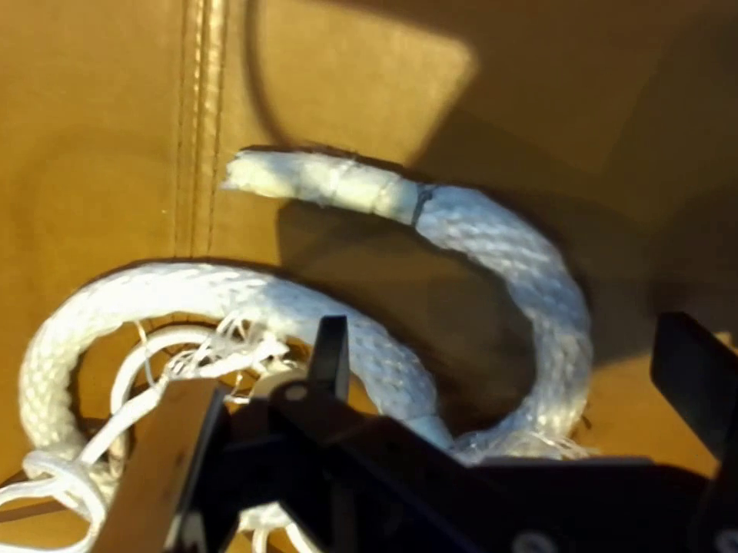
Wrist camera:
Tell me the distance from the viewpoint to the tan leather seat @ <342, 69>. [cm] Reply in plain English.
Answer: In this image, the depth of the tan leather seat @ <342, 69> is roughly 15.9 centimeters.
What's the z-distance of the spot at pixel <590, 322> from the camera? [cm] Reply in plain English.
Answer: Relative to the camera, the spot at pixel <590, 322> sits at a depth of 17.0 centimeters.
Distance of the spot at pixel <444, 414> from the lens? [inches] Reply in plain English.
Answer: In camera coordinates, the spot at pixel <444, 414> has a depth of 8.1 inches.
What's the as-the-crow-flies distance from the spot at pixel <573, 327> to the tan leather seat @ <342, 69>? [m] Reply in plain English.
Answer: Measured point to point, the spot at pixel <573, 327> and the tan leather seat @ <342, 69> are 0.101 meters apart.
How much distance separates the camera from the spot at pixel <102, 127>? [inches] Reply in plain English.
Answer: The spot at pixel <102, 127> has a depth from the camera of 6.8 inches.
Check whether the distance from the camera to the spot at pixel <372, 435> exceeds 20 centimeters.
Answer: no
